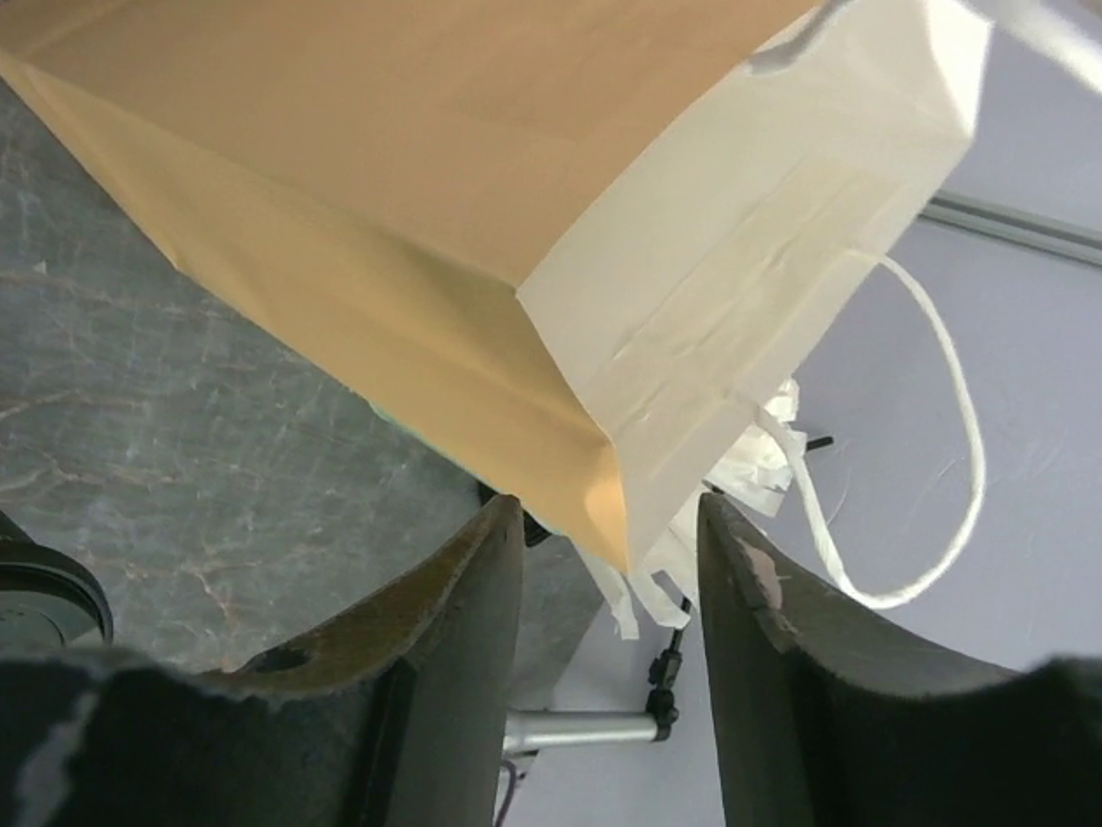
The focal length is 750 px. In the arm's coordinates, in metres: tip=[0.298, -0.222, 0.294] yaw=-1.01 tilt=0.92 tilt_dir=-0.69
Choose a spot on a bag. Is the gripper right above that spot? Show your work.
Bag: at (556, 218)
Spot straight below the gripper: (44, 204)
Offset right in the picture ≈ 0.005 m
Offset up in the picture ≈ 0.056 m
Picture right, in the arm's axes = (cos(yaw), sin(yaw)) = (cos(-1.01), sin(-1.01)) = (0.532, -0.847)
Picture up, in the arm's axes = (-sin(yaw), cos(yaw)) = (0.847, 0.532)
Move = offset right × picture right + offset up × picture up = 0.005 × (0.532, -0.847) + 0.056 × (0.847, 0.532) = (0.050, 0.026) m
New position = tip + move = (0.298, -0.222) + (0.050, 0.026) = (0.348, -0.196) m
Length of the move = √(0.050² + 0.026²) = 0.056 m
Lined up (within 0.02 m)? 0.056 ≥ 0.02, so no
